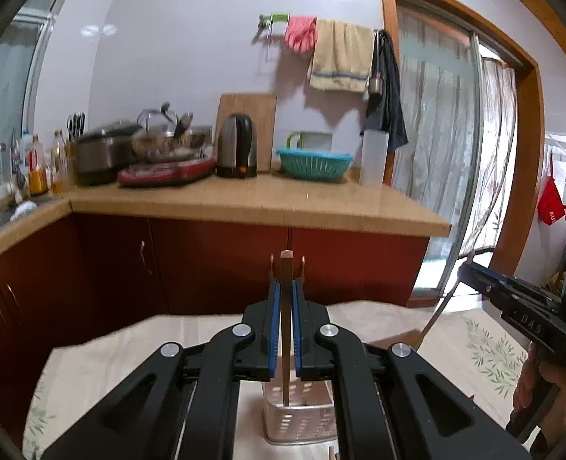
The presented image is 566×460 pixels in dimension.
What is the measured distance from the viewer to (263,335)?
8.0 cm

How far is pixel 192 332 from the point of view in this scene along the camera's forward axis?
1.290 ft

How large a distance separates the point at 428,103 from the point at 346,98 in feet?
2.057

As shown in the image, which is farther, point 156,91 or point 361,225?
point 156,91

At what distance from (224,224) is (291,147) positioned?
0.459m

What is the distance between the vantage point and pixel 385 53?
71.2cm

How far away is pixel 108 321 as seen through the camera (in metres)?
0.688

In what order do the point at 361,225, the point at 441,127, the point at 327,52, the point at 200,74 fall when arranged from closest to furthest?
the point at 361,225 < the point at 327,52 < the point at 200,74 < the point at 441,127

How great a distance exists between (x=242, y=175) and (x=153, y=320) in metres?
0.536

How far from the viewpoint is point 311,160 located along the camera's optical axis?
739mm

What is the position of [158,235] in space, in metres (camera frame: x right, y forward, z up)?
(-0.324, 0.538, -0.014)

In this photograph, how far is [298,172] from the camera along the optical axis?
2.617ft

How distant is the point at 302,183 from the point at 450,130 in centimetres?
112.7

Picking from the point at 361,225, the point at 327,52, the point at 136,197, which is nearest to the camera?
the point at 361,225

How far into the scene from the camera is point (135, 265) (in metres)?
0.580

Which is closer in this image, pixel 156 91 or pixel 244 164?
pixel 244 164

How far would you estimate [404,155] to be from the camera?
3.776ft

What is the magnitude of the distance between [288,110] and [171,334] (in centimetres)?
94.3

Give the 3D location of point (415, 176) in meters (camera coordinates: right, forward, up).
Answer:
(0.791, 1.187, 0.319)

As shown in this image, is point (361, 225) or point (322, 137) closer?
point (361, 225)

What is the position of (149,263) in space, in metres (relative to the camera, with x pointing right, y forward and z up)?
(-0.377, 0.571, -0.094)

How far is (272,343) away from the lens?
76 millimetres

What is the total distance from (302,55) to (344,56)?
0.614 feet
